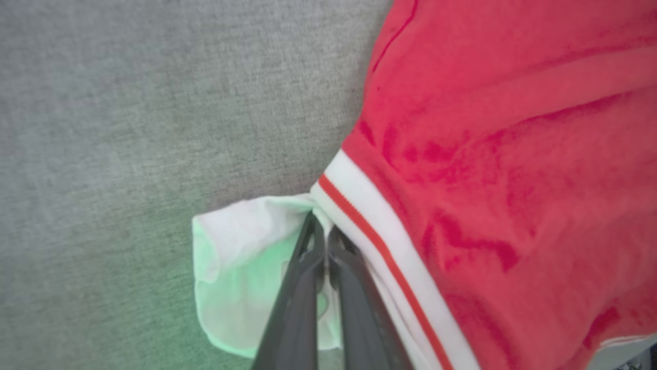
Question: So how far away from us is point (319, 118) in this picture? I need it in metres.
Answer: roughly 0.107 m

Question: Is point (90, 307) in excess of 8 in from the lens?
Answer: no

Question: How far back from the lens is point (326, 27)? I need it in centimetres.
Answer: roughly 10.8 cm

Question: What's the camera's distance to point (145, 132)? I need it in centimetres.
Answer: roughly 9.7 cm

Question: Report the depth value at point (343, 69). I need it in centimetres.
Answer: roughly 10.9 cm

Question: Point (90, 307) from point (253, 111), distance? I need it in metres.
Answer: roughly 0.102 m

